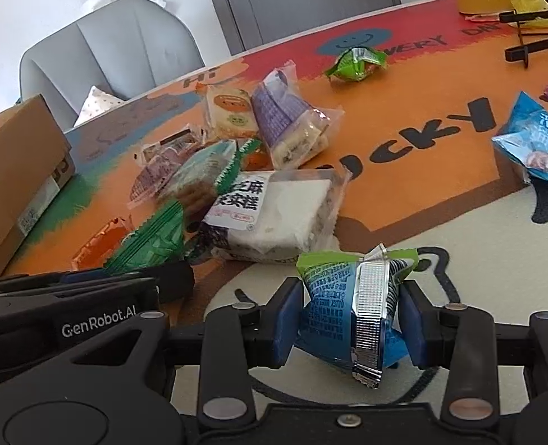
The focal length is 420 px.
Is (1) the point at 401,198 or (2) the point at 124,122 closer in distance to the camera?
(1) the point at 401,198

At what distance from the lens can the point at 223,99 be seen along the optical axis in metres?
0.32

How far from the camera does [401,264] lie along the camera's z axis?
0.13m

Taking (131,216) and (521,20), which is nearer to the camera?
(131,216)

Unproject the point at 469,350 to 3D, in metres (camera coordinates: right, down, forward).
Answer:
(0.037, 0.026, 0.073)

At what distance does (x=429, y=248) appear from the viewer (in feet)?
0.62

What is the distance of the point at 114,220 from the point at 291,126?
131 mm

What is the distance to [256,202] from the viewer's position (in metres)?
0.22

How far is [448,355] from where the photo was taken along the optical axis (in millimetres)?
87

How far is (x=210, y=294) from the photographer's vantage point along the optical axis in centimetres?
21.8

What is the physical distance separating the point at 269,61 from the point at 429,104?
27.0 cm

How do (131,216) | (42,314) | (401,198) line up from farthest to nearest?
(131,216), (401,198), (42,314)

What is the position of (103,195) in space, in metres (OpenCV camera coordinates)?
(-0.158, -0.022, 0.362)

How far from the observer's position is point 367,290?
121mm

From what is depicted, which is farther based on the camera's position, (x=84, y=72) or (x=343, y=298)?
(x=84, y=72)

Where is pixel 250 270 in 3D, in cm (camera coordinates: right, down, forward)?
(-1.3, 2.5, 22.1)

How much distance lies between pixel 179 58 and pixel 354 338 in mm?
970

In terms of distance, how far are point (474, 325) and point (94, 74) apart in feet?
3.46

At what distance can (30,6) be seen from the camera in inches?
63.12

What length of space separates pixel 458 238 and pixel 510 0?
396 millimetres

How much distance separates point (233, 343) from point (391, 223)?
14.8cm

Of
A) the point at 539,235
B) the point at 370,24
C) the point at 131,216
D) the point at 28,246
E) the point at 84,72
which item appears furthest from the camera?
the point at 84,72

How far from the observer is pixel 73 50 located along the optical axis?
2.943 feet
